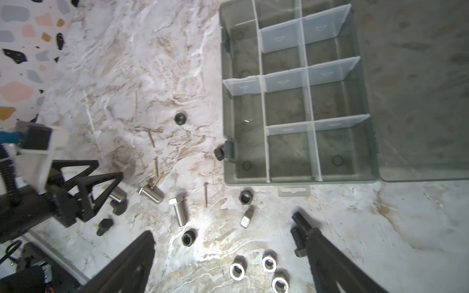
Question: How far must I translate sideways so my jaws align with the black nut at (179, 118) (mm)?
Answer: Roughly 101 millimeters left.

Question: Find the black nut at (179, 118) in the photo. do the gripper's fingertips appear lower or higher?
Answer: In the photo, the gripper's fingertips appear lower than the black nut at (179, 118).

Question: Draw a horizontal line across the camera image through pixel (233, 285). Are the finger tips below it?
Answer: No.

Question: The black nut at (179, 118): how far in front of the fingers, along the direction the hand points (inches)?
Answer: That'd be 10.3 inches.

